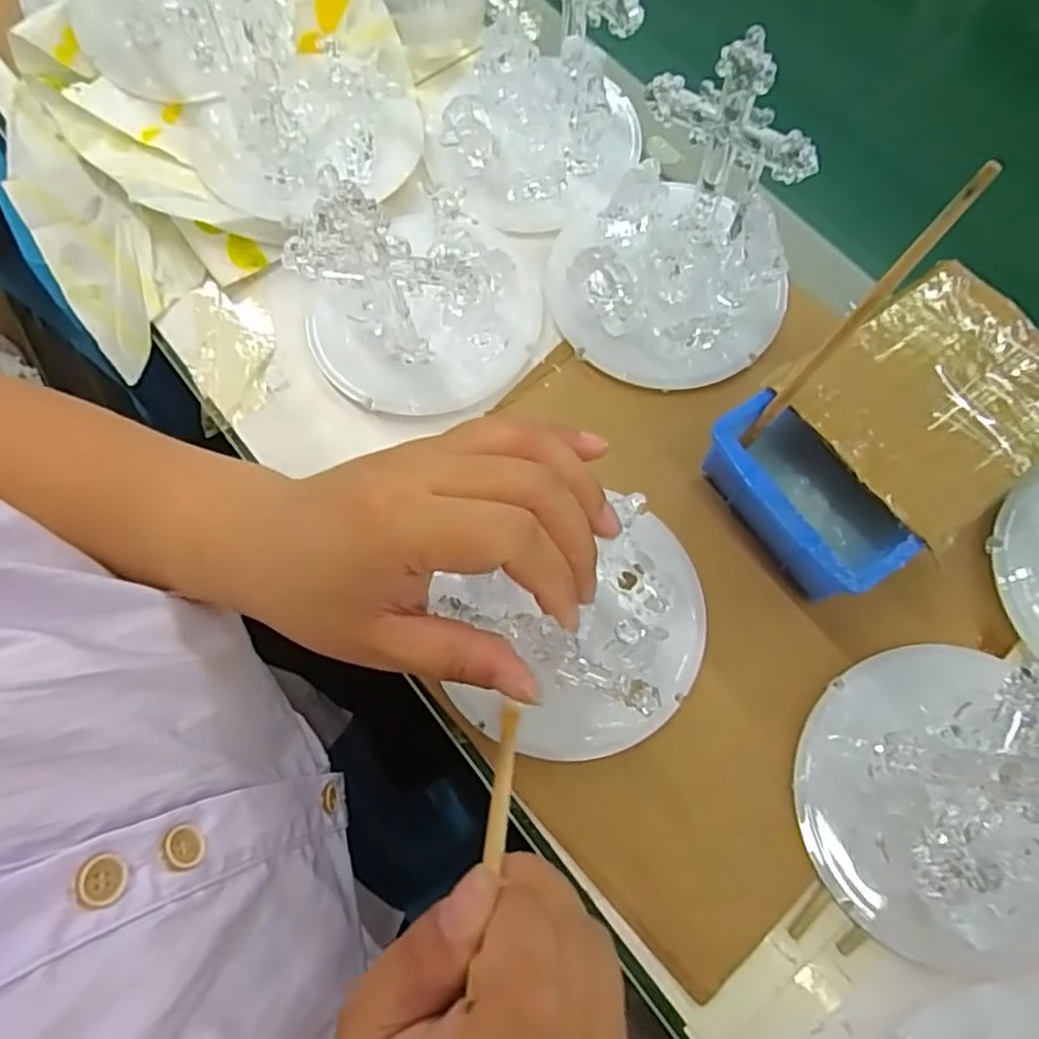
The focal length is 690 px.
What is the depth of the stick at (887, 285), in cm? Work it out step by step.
Opposite edges: (999, 162), (741, 444)
True size ≈ 15.1 cm
Size in pixels = sqrt((999 - 741)^2 + (444 - 162)^2) = 382 px
Depth = focal length * true size / size in pixels = 690 * 15.1 / 382 = 27.3 cm
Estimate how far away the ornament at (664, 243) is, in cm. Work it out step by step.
Opposite edges: (765, 32), (577, 353)
True size ≈ 18.2 cm
Size in pixels = sqrt((765 - 577)^2 + (353 - 32)^2) = 372 px
Depth = focal length * true size / size in pixels = 690 * 18.2 / 372 = 33.8 cm
